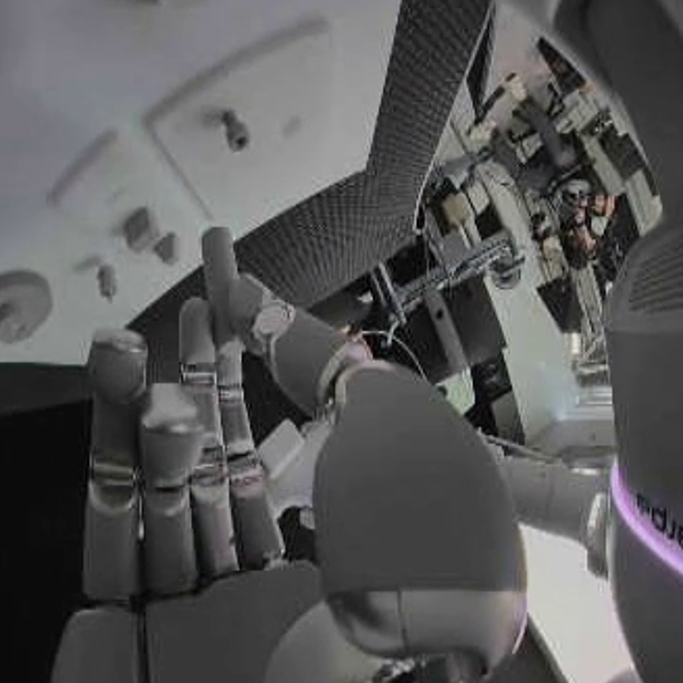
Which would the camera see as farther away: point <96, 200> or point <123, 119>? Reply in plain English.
Between point <96, 200> and point <123, 119>, the more distant from the lens is point <96, 200>.
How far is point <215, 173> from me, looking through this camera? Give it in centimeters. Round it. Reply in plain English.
Seen from the camera, point <215, 173> lies at a depth of 18 cm.
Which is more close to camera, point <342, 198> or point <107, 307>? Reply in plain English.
Of point <342, 198> and point <107, 307>, the one in front from the camera's view is point <107, 307>.
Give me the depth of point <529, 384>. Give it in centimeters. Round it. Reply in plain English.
The camera's distance to point <529, 384> comes out to 314 cm.
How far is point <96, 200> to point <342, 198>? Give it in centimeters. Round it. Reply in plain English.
Measured point to point, point <96, 200> and point <342, 198> are 27 cm apart.
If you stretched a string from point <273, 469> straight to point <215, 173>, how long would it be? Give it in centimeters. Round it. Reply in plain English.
The distance separating point <273, 469> and point <215, 173> is roughly 23 cm.
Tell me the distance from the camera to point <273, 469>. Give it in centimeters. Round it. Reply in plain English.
The camera sees point <273, 469> at a depth of 28 cm.
